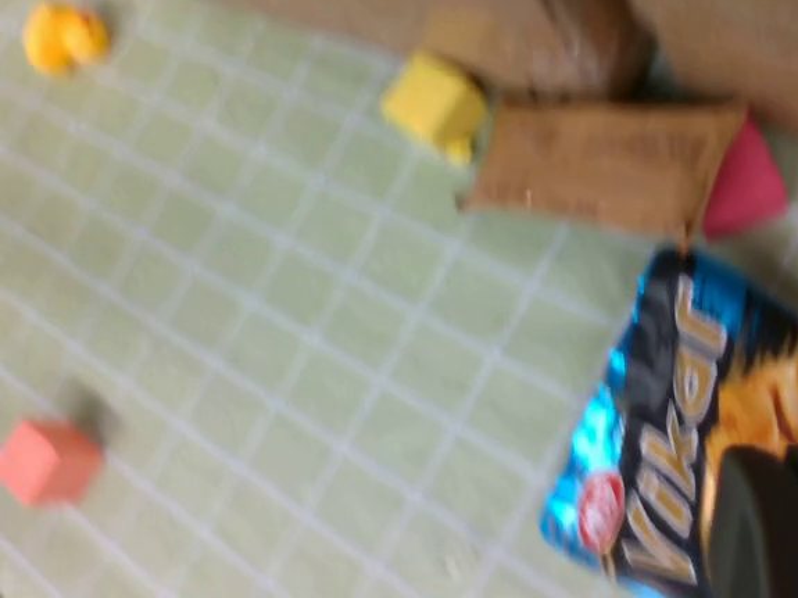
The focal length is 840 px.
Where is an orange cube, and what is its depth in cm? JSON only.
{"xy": [49, 459], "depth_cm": 47.8}
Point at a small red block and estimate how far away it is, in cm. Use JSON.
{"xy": [743, 197], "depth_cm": 37.0}
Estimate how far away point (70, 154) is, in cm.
56.4
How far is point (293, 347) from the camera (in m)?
0.463
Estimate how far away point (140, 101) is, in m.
0.551
